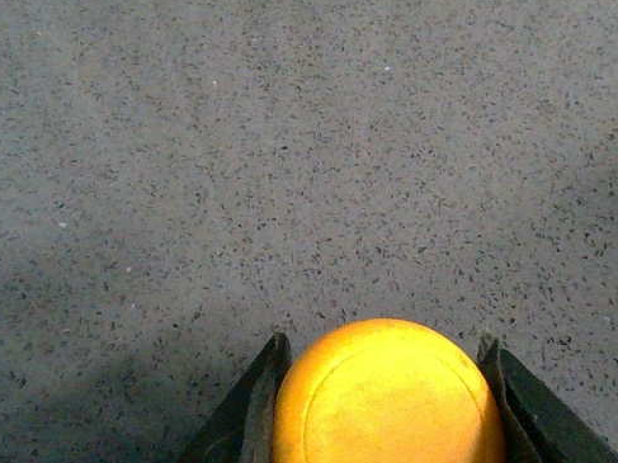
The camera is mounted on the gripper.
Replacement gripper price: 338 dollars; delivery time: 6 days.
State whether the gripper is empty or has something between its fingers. The gripper has something between its fingers.
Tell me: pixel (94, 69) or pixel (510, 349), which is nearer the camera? pixel (510, 349)
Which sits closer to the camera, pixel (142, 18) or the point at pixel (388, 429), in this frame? point at pixel (388, 429)
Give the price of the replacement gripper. The replacement gripper costs 338 dollars.
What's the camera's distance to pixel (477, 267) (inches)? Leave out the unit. 7.5
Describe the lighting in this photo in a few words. Dim and uneven, with shadowy areas
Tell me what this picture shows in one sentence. A rounded, shiny orange-yellow object sits between two dark gripper fingers in front of a speckled grey surface.
